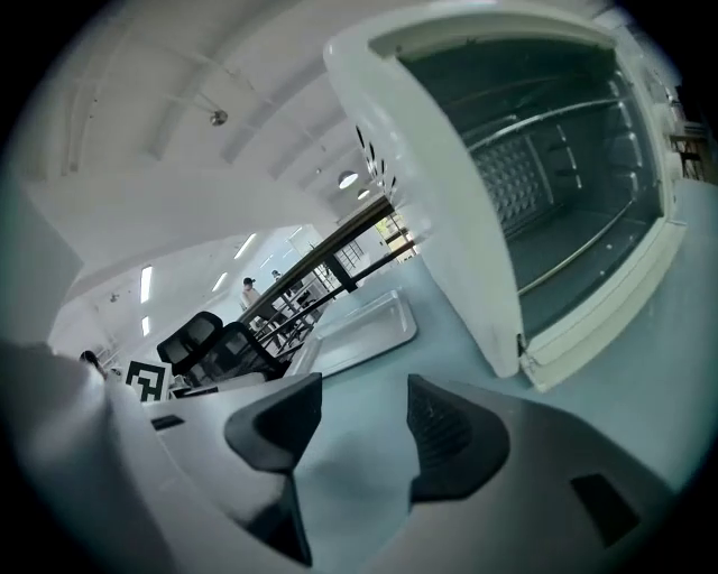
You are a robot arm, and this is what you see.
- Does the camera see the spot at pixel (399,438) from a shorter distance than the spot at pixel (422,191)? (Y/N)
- N.
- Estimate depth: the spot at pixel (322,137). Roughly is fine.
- 300cm.
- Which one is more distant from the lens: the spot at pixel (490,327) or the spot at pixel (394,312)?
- The spot at pixel (394,312).
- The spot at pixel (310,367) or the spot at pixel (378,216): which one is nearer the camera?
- The spot at pixel (310,367).
